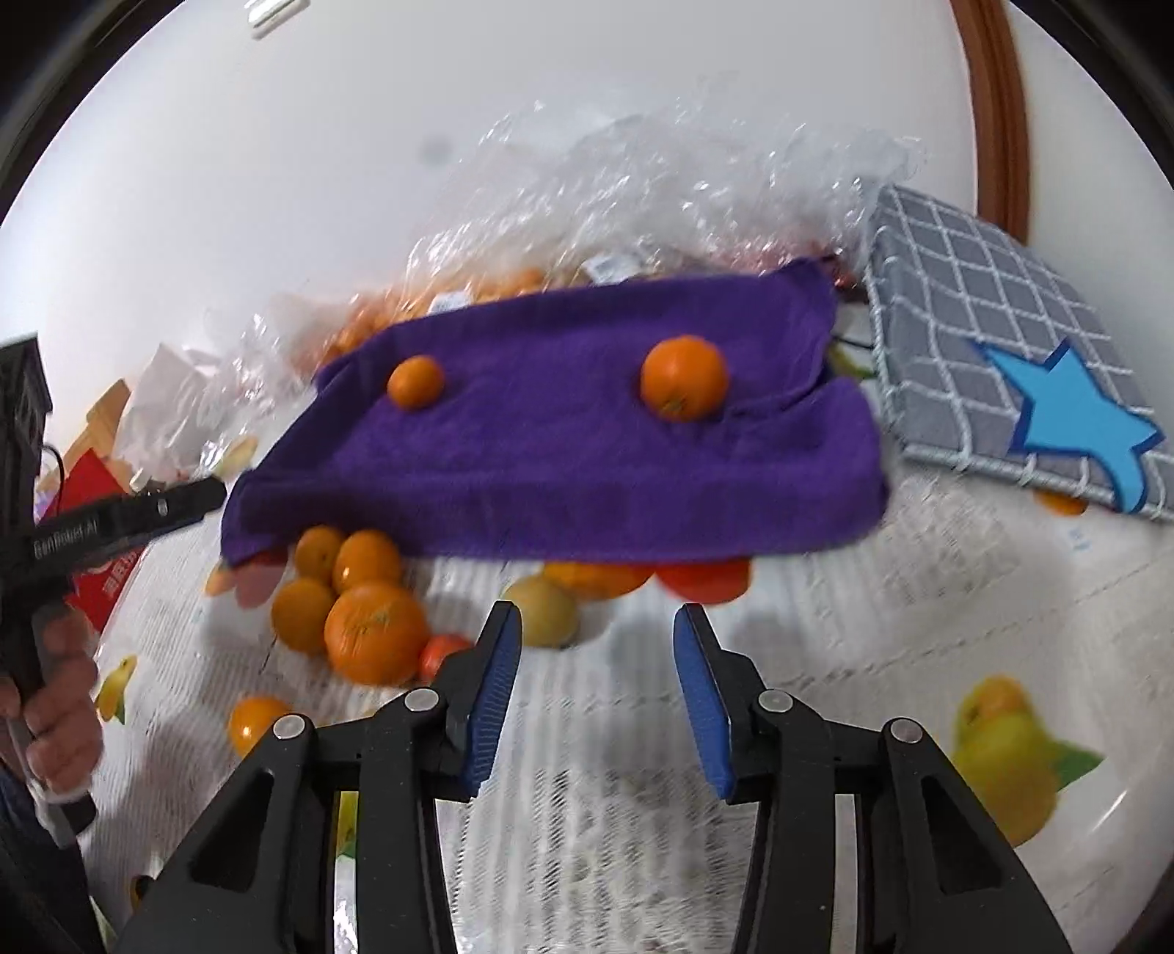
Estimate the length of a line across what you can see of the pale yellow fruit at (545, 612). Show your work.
Actual size ≈ 2.8 cm
Edge pixels: (527, 576), (563, 647)
Apparent size = sqrt((563 - 527)^2 + (647 - 576)^2) = 80 px
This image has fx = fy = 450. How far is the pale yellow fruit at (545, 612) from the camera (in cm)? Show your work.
Depth = focal length * actual size / apparent size = 450 * 2.8 / 80 = 15.8 cm
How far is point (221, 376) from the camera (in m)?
0.333
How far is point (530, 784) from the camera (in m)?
0.122
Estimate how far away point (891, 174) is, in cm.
23.5
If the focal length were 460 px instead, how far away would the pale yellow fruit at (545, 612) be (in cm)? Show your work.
Depth = focal length * actual size / apparent size = 460 * 2.8 / 80 = 16.1 cm
